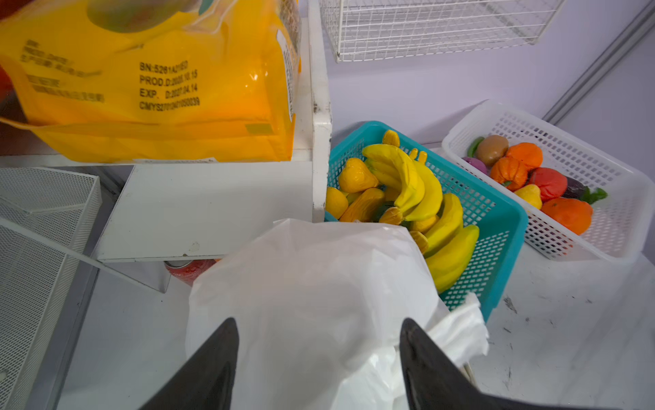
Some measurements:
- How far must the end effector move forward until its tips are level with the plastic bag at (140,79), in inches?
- Roughly 2.1 in.
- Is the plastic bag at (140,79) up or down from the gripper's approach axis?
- Shift up.
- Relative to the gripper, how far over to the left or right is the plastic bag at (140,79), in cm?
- Looks like 7.9 cm left.
